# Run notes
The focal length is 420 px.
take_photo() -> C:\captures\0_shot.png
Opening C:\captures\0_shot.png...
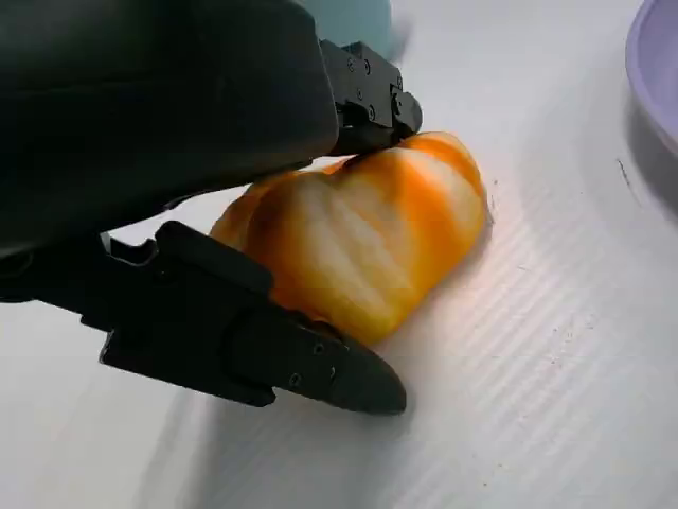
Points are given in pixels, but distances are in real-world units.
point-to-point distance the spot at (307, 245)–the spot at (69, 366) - 190 millimetres
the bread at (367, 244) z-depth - 126 millimetres
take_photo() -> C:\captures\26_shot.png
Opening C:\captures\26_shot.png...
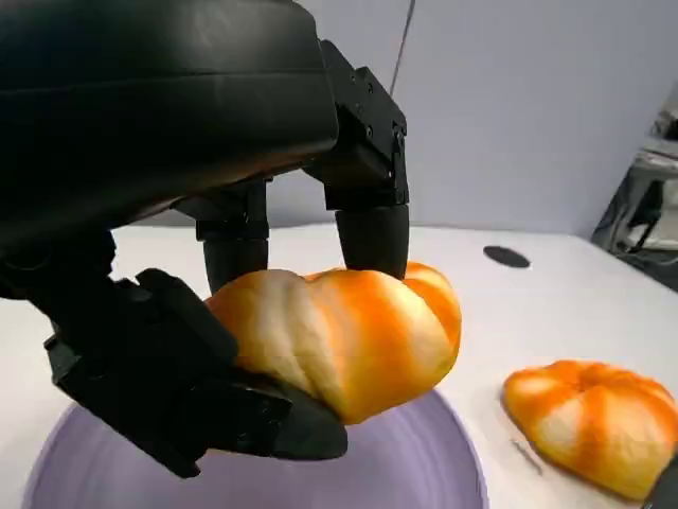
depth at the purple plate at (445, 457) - 207 millimetres
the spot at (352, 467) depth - 207 millimetres
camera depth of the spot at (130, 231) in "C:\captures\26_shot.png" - 389 millimetres
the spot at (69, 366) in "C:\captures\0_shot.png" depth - 229 millimetres
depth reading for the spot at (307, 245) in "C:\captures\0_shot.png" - 120 millimetres
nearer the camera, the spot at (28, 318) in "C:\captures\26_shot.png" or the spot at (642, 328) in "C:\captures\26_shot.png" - the spot at (28, 318) in "C:\captures\26_shot.png"
